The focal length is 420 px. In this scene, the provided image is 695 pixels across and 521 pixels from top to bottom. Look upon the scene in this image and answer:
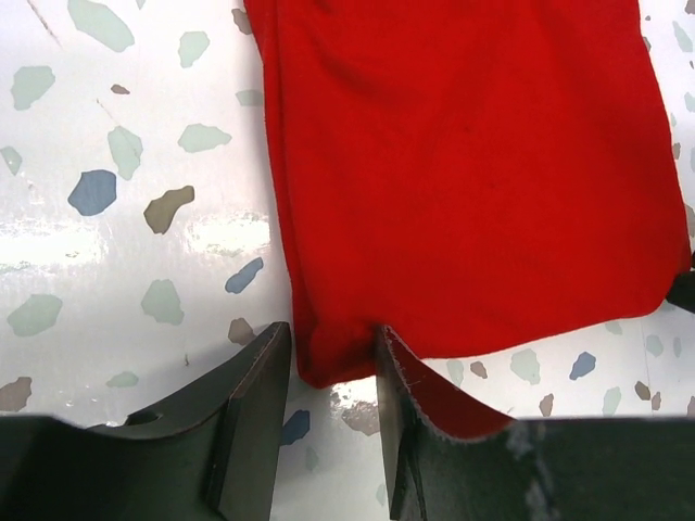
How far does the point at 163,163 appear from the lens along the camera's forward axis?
140mm

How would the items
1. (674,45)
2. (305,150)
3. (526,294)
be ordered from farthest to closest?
1. (674,45)
2. (526,294)
3. (305,150)

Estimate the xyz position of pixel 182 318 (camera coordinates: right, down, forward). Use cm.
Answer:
(-5.7, 1.8, 14.0)

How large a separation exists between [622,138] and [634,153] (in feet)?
0.034

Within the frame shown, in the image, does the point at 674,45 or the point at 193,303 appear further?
the point at 674,45

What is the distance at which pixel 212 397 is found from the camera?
3.28 inches

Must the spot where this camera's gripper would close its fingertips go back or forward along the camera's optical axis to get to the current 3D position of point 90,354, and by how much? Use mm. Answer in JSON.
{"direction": "back", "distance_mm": 19}

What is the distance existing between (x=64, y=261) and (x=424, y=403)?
11.6 cm

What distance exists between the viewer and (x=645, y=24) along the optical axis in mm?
247

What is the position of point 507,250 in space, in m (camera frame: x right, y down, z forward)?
(0.067, -0.006, 0.184)

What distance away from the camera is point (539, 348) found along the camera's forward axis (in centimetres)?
19.9

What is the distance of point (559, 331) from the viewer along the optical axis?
19.6cm

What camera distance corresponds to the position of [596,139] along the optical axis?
20.9cm

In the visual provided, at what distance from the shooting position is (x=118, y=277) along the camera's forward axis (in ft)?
0.437

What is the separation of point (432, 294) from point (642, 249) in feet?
0.404

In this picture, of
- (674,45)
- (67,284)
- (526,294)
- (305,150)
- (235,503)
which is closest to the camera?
(235,503)

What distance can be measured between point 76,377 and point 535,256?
7.12 inches

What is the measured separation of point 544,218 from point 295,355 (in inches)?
5.04

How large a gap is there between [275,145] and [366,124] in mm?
37

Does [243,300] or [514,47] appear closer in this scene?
[243,300]

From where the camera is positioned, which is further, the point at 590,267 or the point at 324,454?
the point at 590,267

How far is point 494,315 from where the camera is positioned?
0.179 metres

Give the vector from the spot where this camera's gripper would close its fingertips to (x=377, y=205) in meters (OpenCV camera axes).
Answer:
(0.017, -0.047, 0.014)

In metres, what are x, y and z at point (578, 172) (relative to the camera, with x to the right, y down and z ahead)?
(0.109, -0.045, 0.205)

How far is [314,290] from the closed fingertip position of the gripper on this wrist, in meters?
0.016

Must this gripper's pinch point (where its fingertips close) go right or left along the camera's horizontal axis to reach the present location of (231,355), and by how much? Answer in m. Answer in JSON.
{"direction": "left", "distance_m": 0.034}

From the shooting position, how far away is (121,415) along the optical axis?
0.430 ft
